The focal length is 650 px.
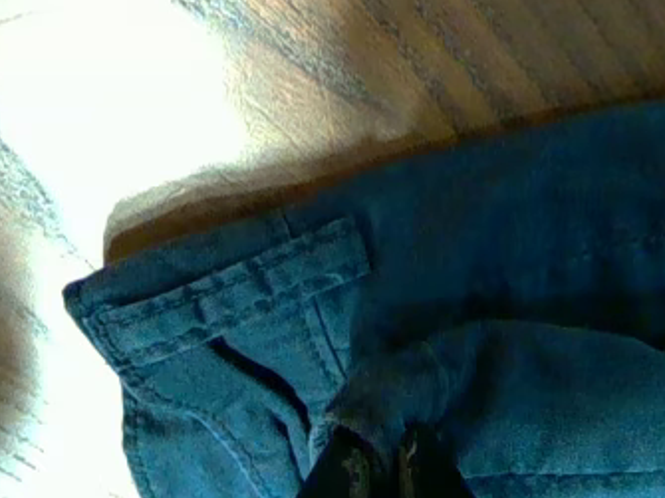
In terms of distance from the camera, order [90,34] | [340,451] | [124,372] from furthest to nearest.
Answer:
[124,372] → [90,34] → [340,451]

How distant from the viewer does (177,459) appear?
0.145 meters

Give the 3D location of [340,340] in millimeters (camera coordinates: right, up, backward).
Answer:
(2, -18, -130)

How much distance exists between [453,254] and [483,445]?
0.040 meters

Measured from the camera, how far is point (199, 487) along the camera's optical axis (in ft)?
0.484

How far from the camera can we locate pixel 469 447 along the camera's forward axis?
5.10 inches

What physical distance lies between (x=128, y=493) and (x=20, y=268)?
2.54 inches

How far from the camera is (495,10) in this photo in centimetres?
10.9

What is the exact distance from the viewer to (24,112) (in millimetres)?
118

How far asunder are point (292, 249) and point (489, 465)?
2.35 inches

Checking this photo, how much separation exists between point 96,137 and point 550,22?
0.084 m

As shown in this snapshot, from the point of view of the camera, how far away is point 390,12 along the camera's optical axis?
110mm

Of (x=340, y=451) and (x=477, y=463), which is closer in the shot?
(x=340, y=451)

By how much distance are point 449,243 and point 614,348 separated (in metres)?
0.043

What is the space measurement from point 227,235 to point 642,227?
8.0cm

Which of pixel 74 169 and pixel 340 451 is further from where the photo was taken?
pixel 74 169

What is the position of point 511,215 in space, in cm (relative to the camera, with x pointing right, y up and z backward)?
(3.4, 0.6, -12.0)

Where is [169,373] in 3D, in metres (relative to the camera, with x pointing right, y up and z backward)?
(-0.032, -0.025, -0.133)

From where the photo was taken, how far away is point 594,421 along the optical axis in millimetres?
128

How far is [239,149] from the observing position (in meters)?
0.122

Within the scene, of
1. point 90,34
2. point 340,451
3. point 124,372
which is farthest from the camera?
point 124,372

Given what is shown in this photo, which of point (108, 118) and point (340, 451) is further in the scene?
point (108, 118)

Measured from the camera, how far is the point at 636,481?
13.4cm
